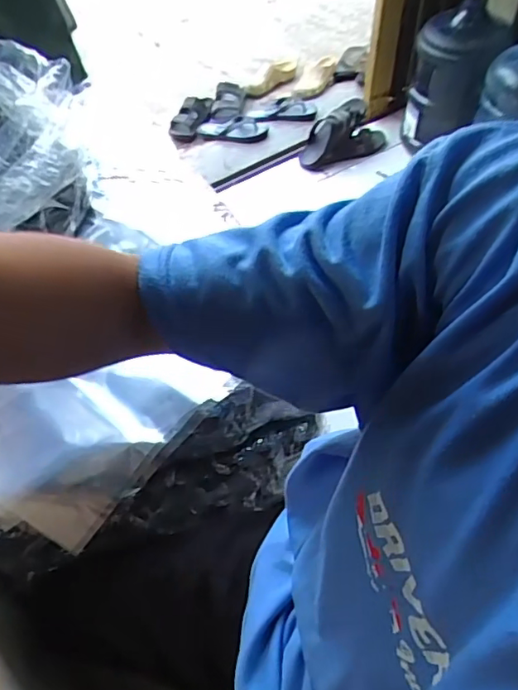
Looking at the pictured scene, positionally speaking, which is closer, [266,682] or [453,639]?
[453,639]

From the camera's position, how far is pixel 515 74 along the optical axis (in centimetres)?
145.0

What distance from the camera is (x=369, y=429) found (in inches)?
11.26

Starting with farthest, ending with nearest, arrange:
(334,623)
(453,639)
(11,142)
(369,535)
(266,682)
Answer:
(11,142) > (266,682) > (334,623) > (369,535) > (453,639)

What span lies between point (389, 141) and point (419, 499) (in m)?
1.841

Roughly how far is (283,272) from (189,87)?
263.7 cm

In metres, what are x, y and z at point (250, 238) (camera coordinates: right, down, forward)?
(-0.005, -0.053, 0.281)

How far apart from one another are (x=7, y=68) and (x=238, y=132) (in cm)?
130.4

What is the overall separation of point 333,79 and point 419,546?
2143mm

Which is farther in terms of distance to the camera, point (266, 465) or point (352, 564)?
point (266, 465)

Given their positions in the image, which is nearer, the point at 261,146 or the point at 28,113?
the point at 28,113

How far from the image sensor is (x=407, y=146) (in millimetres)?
1888

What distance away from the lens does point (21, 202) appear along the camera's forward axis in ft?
2.330

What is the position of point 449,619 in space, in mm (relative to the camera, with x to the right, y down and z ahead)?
(79, 114, 225)

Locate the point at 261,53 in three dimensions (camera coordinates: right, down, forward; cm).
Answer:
(1.1, -131.3, 256.0)

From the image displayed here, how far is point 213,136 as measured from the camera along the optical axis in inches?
80.12

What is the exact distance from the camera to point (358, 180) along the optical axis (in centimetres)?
186.8

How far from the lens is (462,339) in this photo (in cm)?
23.0

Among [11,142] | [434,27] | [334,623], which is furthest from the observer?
[434,27]

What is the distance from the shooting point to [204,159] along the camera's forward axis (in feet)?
6.293

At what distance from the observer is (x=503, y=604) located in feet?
0.648

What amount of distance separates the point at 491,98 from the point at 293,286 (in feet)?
4.873

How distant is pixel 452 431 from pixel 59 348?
180 mm
